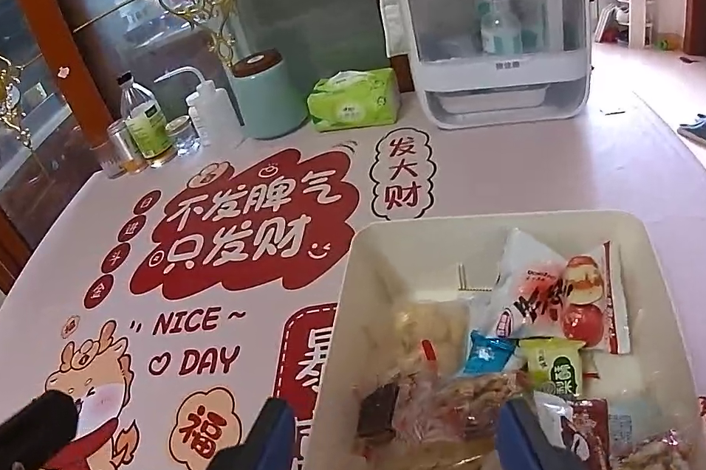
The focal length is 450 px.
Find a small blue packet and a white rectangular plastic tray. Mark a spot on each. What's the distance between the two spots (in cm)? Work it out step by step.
Small blue packet: pixel (487, 353), depth ≈ 32.2 cm
White rectangular plastic tray: pixel (665, 296), depth ≈ 27.4 cm
Offset in the image plane ≈ 12.7 cm
Depth offset = 32.2 - 27.4 = 4.8 cm
Total distance = sqrt(offset in the image plane^2 + depth offset^2) = sqrt(12.7^2 + 4.8^2) = 13.6 cm
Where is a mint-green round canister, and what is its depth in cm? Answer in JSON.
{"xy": [268, 94], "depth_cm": 64.9}
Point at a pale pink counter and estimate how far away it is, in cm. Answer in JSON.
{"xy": [650, 164], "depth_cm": 49.0}
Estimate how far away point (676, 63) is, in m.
2.204
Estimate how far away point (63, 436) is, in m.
0.111
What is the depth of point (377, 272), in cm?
39.7
